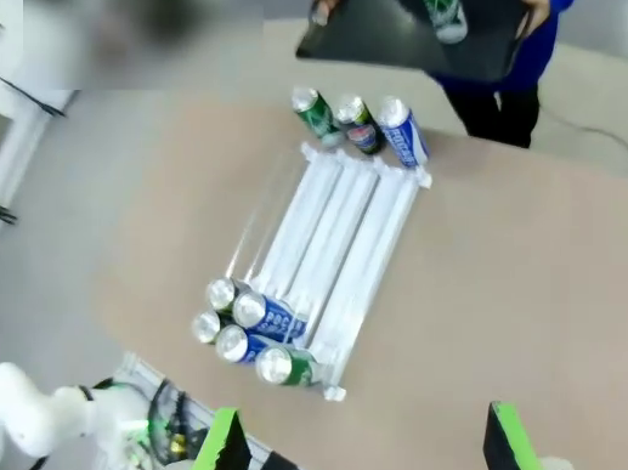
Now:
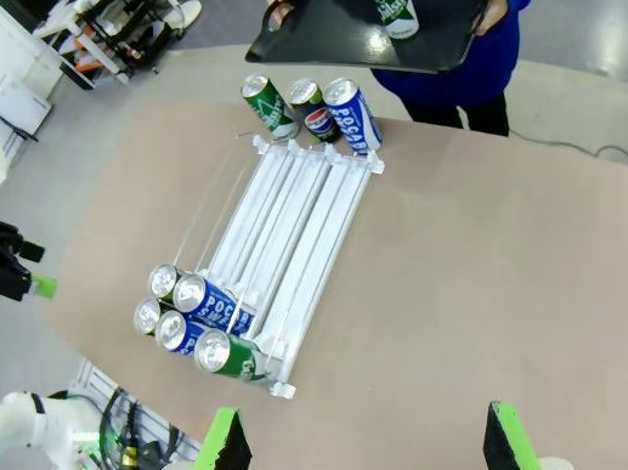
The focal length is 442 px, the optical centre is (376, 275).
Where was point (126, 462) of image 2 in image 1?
[175, 448]
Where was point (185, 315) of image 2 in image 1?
[246, 329]
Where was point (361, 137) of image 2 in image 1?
[410, 153]
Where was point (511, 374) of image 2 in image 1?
[544, 386]
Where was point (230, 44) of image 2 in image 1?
[261, 21]
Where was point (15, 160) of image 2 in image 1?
[43, 137]
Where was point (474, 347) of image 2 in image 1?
[511, 360]
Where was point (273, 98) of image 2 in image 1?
[323, 111]
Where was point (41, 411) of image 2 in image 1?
[90, 399]
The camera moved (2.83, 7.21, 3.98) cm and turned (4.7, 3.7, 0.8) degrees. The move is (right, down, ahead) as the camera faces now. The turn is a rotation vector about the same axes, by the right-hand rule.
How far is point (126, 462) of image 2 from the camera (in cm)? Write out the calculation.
Same point in image 1: (175, 448)
Lens distortion: too large to triangulate
Depth by eye ≈ 76.8 cm
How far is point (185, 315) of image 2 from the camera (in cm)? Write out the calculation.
Same point in image 1: (246, 329)
Lens distortion: too large to triangulate
Depth by eye ≈ 53.0 cm
